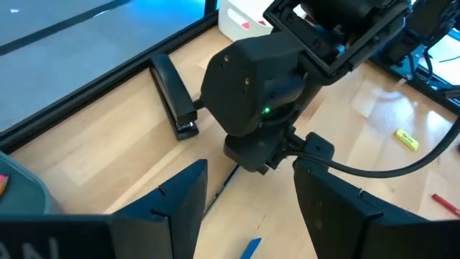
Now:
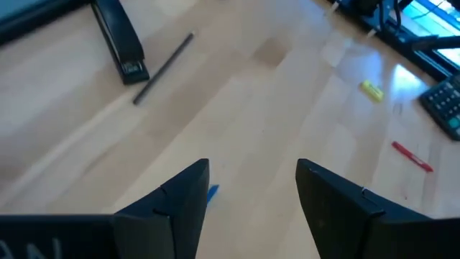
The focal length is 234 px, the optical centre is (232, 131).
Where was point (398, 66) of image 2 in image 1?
[432, 113]
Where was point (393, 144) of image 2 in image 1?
[434, 197]
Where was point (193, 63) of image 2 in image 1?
hidden
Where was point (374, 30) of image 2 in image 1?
[404, 79]
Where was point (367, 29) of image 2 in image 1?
[397, 77]
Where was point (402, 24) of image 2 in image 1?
[433, 71]
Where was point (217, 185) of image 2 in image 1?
[260, 238]
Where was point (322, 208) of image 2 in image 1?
on the gripper
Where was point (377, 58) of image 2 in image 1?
[410, 106]
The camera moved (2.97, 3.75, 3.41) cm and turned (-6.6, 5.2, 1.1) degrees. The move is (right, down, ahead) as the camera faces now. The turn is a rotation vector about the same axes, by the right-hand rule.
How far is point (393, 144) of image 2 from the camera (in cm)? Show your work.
Match in image 1: (434, 197)
Lens distortion: small
With the camera's turn undone = (434, 197) rotated by (6.6, -5.2, -1.1) degrees = (396, 162)
Parallax in y = 162 - 144 = 18 px
Pixels from centre = 162 - 131 = 31 px
Depth = (focal length · move down - pixels from centre · move ahead) / parallax = (234 · 3.75 - 31 · 3.41) / 18 = (877.5 - 105.71) / 18 = 771.79 / 18 = 42.9 cm
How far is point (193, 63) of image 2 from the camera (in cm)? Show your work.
Match in image 1: hidden, so can't triangulate
Depth by eye ≈ 36.9 cm
